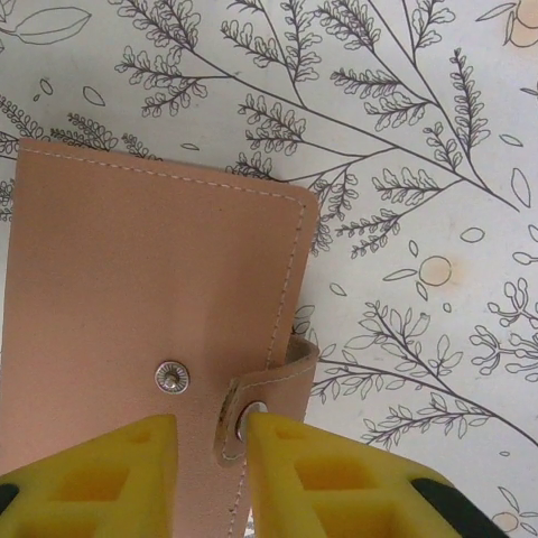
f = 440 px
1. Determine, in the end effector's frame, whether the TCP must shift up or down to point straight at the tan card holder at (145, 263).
To aim directly at the tan card holder at (145, 263), the end effector must shift, in its own frame, up.
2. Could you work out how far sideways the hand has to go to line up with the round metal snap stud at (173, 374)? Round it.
1 centimetre to the left to line up with the round metal snap stud at (173, 374).
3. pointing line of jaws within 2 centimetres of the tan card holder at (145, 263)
no
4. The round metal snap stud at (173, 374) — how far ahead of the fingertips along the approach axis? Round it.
Close to 2 centimetres.
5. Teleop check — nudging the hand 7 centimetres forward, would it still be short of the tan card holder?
no
